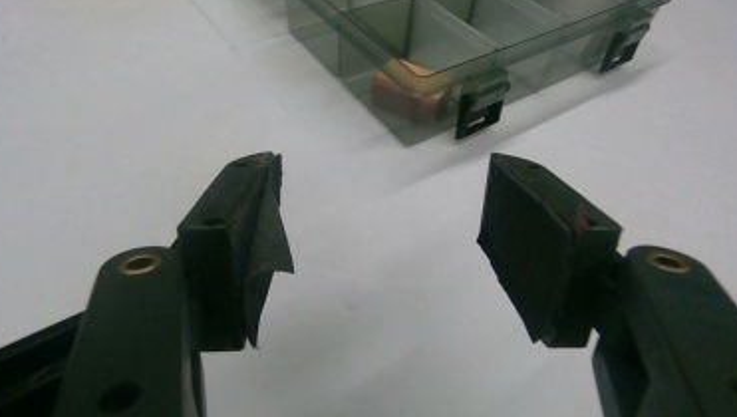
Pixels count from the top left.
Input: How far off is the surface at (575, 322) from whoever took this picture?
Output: 8.4 cm.
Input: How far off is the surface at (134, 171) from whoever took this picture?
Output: 19.3 cm.
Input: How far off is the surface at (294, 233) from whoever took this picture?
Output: 17.9 cm.
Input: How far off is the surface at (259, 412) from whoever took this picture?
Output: 13.5 cm.
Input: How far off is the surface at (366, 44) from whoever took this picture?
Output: 20.0 cm.
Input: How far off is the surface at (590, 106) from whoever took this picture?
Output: 25.0 cm.
